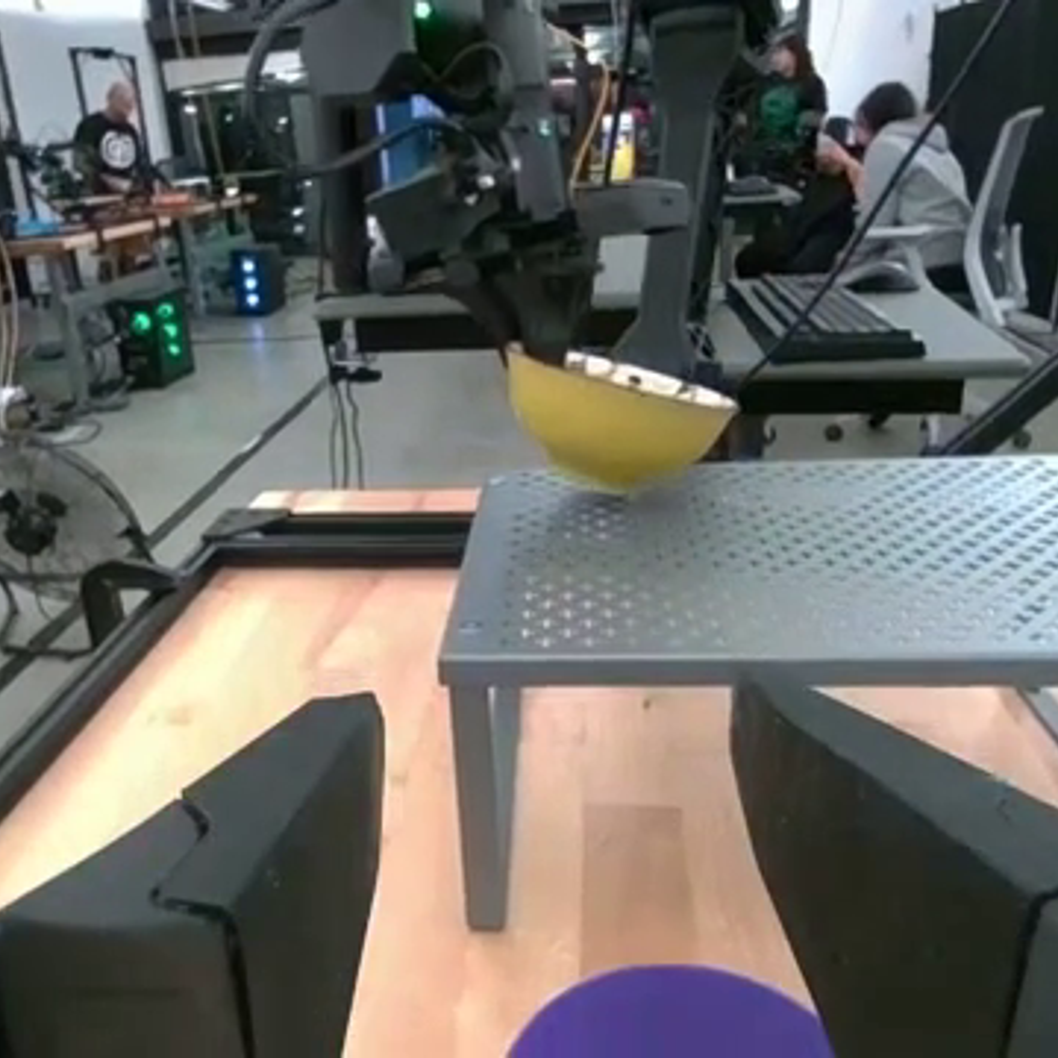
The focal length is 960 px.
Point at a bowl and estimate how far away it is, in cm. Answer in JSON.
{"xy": [624, 421], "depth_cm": 44.2}
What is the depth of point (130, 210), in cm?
479.0
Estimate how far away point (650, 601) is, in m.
0.386
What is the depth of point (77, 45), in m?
4.755
